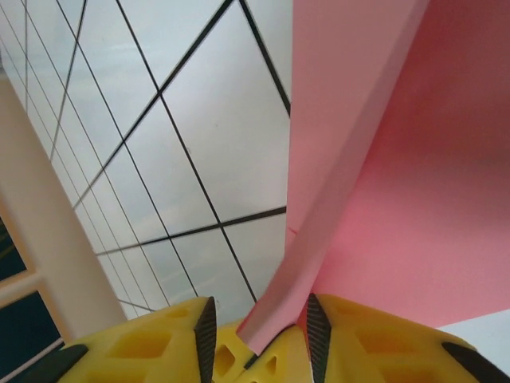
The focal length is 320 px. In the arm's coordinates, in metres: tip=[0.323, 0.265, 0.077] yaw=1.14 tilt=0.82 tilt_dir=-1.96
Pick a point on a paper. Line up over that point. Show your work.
Paper: at (414, 200)
Going straight down, the gripper lands at: (366, 229)
Gap right in the image ≈ 0.016 m
Gap up in the image ≈ 0.018 m
Image right, in the arm's axes = (cos(yaw), sin(yaw)) = (cos(1.14), sin(1.14)) = (0.418, 0.909)
Image up, in the arm's axes = (-sin(yaw), cos(yaw)) = (-0.909, 0.418)
Move = gap right * image right + gap up * image up = 0.016 * (0.418, 0.909) + 0.018 * (-0.909, 0.418) = (-0.010, 0.022) m
Target = tip + move = (0.323, 0.265) + (-0.010, 0.022) = (0.313, 0.287) m
Length of the move = sqrt((-0.010)^2 + 0.022^2) = 0.024 m
Lined up to begin with (within 0.02 m)? 0.024 >= 0.02, so no
